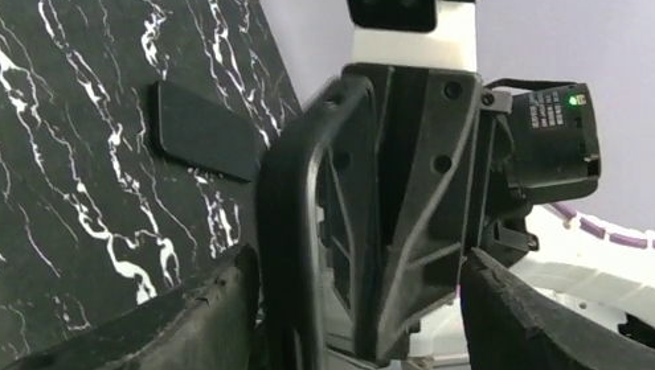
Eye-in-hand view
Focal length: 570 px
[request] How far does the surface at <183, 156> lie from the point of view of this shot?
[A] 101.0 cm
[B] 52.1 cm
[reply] [B] 52.1 cm
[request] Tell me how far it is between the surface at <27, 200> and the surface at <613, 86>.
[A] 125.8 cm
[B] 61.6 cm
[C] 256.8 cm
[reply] [B] 61.6 cm
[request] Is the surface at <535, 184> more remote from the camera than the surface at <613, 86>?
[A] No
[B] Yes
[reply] [A] No
